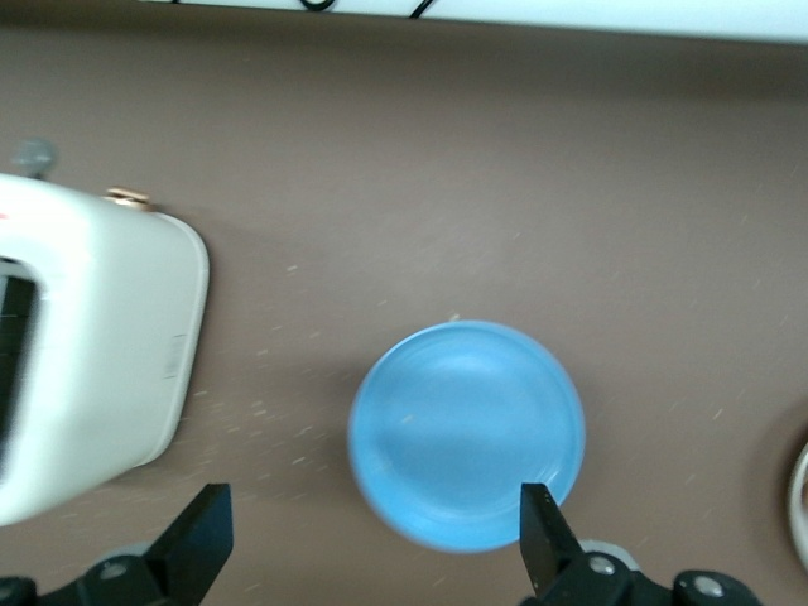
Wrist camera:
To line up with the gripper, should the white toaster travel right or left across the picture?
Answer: Right.
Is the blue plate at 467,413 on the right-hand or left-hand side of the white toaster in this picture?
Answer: Right.
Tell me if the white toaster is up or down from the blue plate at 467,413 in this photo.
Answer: Up.
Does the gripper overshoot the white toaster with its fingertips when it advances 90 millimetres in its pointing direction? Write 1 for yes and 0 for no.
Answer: 0
